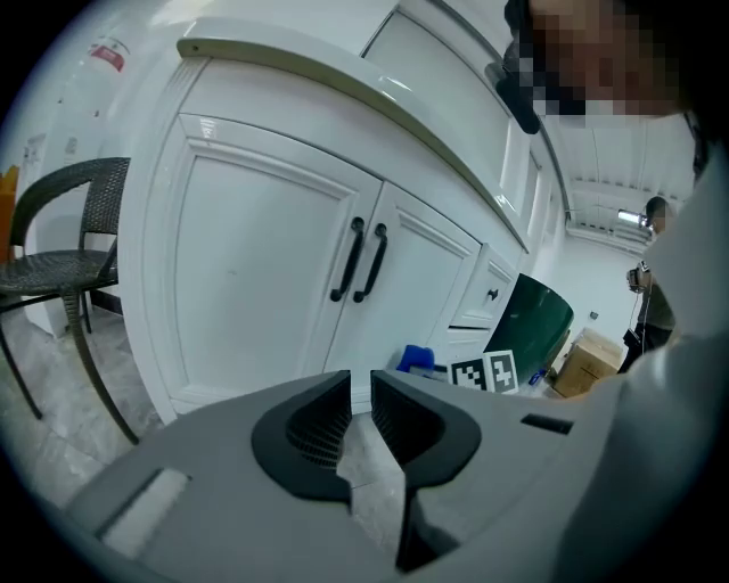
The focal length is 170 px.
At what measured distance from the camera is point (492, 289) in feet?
1.485

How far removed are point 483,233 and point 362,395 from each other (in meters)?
0.483

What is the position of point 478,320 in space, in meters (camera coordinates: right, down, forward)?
(0.359, 0.101, 0.478)

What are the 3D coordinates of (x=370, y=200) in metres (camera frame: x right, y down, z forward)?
(0.009, -0.125, 0.230)

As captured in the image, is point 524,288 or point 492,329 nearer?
point 492,329

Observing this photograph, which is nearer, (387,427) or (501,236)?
(387,427)

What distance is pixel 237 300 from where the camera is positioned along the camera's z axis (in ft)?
0.660

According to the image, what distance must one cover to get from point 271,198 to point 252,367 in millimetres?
257

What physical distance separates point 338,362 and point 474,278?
37.2 centimetres

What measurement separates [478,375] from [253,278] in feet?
1.066

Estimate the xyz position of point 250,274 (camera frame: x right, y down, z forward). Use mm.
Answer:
(-148, -17, 199)

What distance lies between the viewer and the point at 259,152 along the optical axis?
151 millimetres

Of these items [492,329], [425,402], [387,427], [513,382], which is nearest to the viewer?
[425,402]

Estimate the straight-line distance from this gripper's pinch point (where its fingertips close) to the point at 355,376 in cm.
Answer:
26.4

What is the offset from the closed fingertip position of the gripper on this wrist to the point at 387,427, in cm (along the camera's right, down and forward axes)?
(0.7, 3.3, -2.1)

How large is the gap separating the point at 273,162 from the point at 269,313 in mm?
198

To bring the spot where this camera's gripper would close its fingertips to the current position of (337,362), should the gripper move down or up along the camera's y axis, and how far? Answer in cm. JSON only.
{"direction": "down", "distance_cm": 8.6}

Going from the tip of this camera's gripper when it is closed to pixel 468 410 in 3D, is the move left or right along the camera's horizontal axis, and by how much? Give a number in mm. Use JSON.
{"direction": "right", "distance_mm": 35}

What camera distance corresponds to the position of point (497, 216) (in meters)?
0.363

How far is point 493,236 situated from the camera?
0.379m

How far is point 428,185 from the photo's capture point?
25.7 centimetres

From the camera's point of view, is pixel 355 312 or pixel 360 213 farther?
pixel 355 312

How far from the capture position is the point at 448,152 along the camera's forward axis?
0.227 meters

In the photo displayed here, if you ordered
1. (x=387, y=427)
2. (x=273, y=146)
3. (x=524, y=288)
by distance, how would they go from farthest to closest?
(x=524, y=288) > (x=273, y=146) > (x=387, y=427)

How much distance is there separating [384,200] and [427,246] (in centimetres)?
11.9

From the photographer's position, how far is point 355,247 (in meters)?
0.222

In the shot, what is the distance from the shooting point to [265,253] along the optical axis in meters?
0.199
